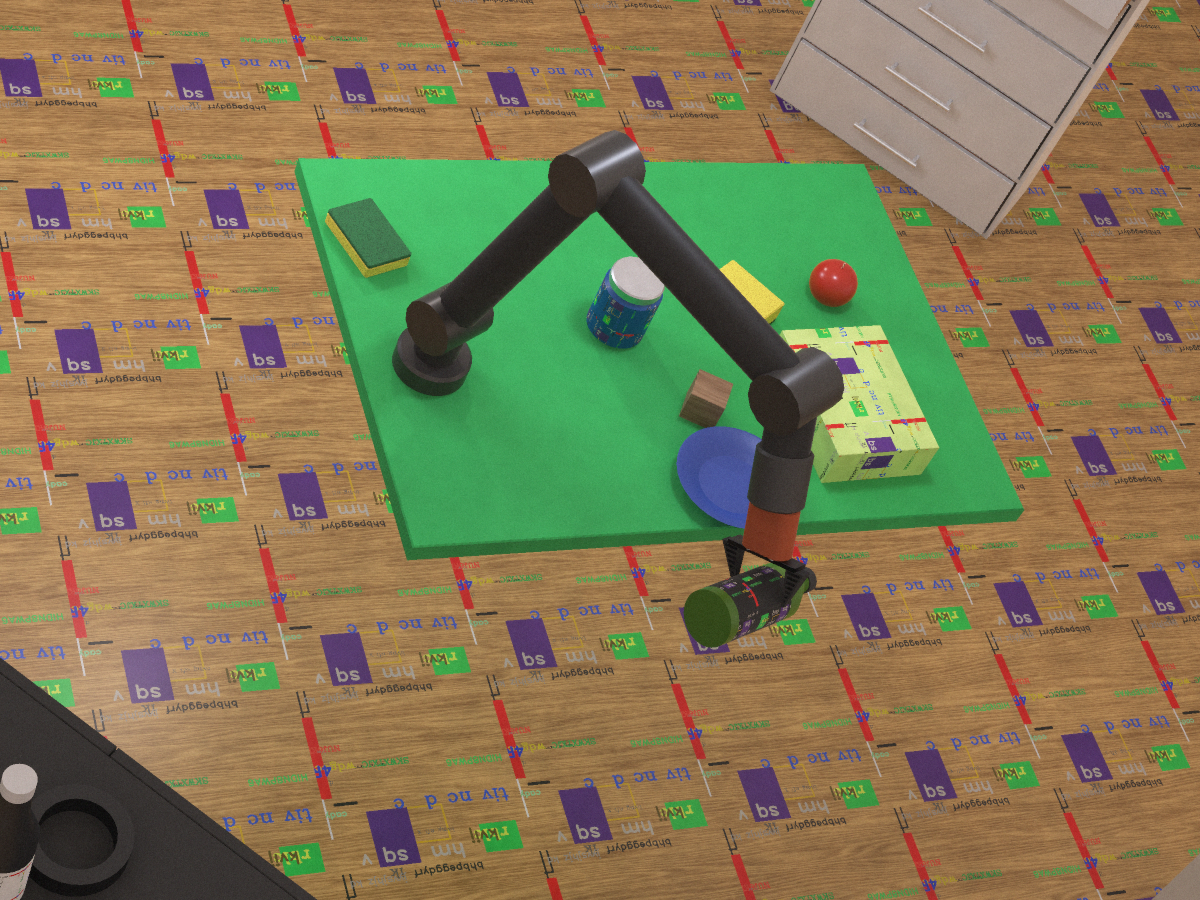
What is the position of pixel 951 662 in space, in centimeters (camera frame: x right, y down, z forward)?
(61.3, 37.0, 416.6)

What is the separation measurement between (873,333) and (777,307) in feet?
0.443

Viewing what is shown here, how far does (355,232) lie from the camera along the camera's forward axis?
3107mm

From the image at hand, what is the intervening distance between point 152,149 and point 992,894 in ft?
6.450

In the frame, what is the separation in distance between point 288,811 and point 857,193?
1.247m

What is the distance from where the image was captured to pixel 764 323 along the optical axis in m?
2.669

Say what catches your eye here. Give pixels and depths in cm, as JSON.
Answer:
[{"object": "sponge", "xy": [368, 237], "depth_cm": 310.9}, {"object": "bottle", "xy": [741, 605], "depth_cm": 270.7}]

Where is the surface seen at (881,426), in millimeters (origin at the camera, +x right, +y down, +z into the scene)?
(370, -31, 3143)

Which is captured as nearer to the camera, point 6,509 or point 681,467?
point 681,467

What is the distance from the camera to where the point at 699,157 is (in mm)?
4769

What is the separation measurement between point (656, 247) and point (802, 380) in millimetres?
219

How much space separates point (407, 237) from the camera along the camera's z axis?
3166mm

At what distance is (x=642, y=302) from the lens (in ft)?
10.145

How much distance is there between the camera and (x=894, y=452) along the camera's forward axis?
3.126 meters

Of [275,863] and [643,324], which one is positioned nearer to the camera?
[643,324]

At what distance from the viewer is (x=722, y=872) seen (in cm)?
374.9

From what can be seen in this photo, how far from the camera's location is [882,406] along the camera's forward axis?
3.167m

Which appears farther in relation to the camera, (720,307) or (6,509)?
(6,509)
